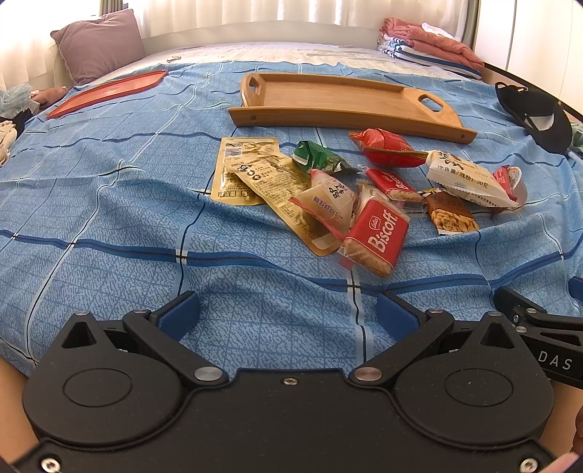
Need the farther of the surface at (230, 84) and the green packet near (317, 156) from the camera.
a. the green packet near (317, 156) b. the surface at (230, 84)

b.

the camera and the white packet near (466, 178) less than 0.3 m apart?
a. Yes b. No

a.

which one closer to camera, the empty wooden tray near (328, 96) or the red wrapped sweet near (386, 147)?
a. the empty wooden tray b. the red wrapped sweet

b.

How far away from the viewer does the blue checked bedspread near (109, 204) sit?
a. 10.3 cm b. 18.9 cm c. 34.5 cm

b.

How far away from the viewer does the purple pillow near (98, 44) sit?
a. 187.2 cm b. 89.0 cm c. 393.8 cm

b.

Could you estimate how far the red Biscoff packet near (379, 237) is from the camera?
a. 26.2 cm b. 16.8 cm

b.

